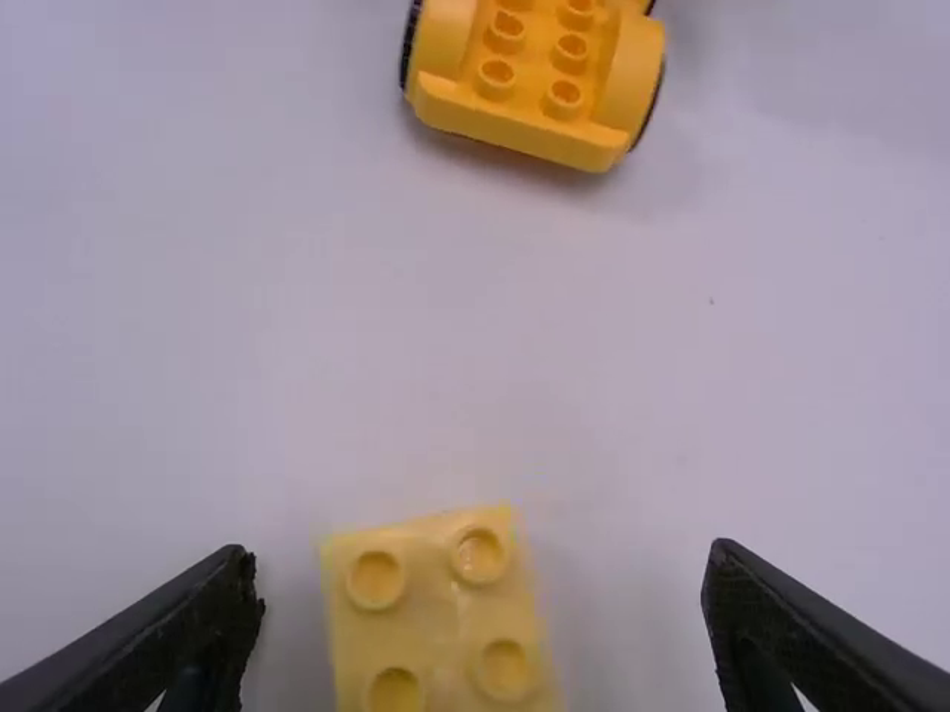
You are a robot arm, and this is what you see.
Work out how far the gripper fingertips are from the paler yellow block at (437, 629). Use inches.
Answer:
0.4 in.
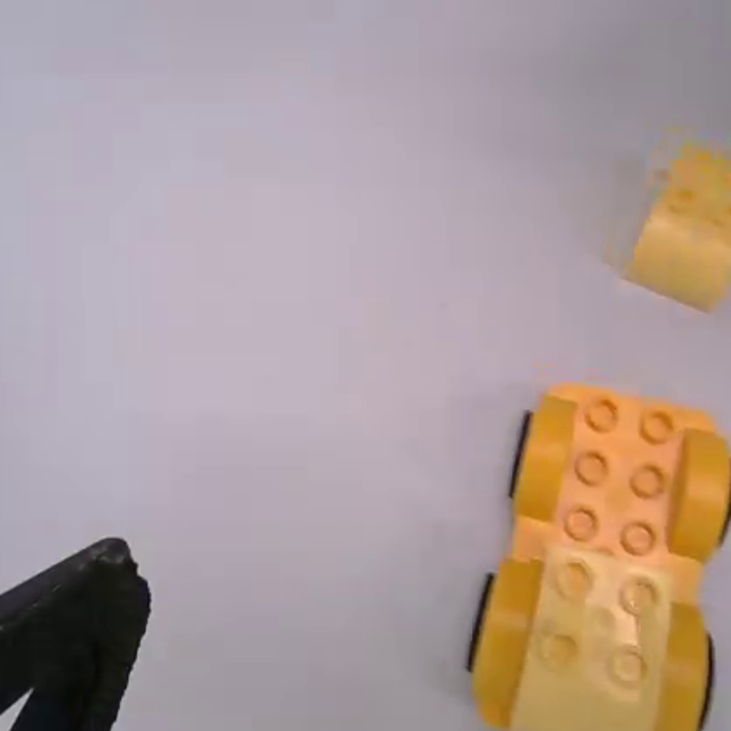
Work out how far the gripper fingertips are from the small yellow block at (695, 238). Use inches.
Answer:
6.0 in.
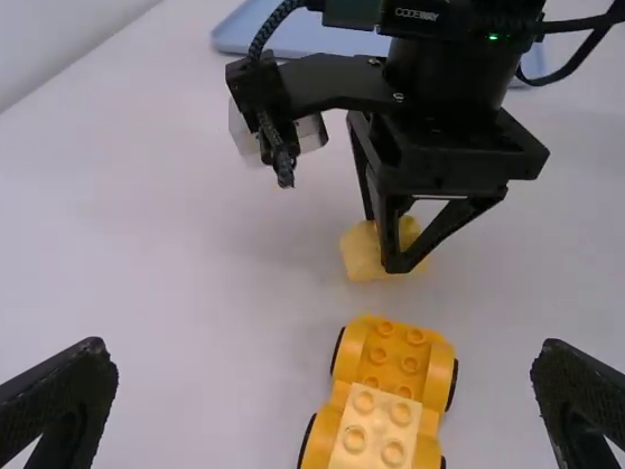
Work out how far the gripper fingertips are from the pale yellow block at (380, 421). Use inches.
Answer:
4.2 in.
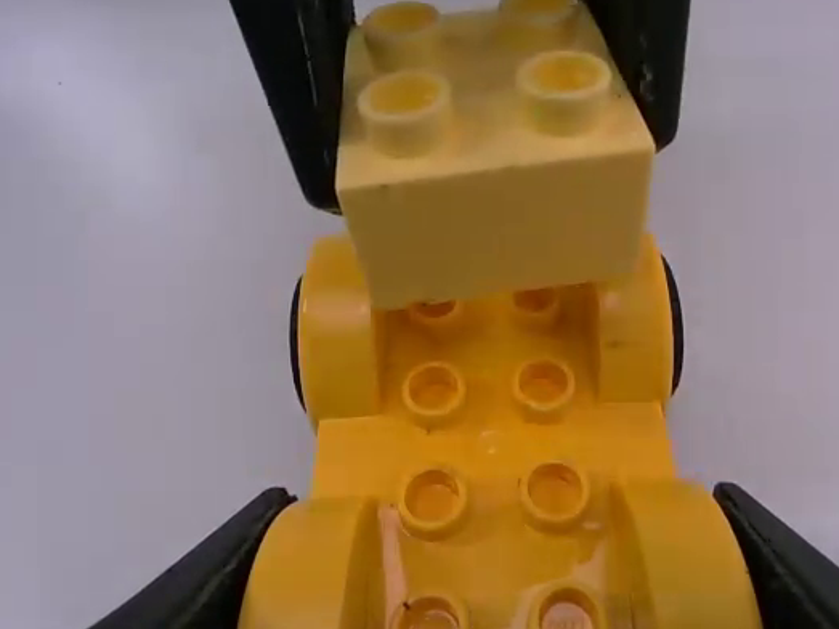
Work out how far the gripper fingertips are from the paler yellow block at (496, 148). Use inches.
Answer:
2.3 in.
